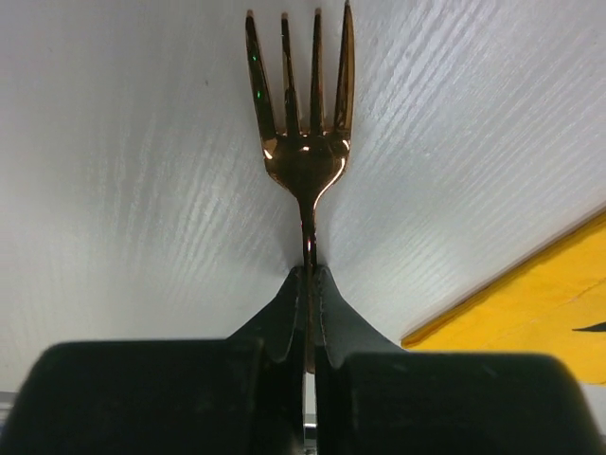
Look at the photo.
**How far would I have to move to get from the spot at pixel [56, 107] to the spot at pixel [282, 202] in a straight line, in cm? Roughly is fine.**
6cm

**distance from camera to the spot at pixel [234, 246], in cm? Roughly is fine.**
13cm

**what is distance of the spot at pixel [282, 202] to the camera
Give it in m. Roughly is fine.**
0.12m

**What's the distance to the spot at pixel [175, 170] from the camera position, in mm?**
105mm

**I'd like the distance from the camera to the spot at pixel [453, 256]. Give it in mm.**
142mm

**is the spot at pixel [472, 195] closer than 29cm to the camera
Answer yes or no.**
Yes

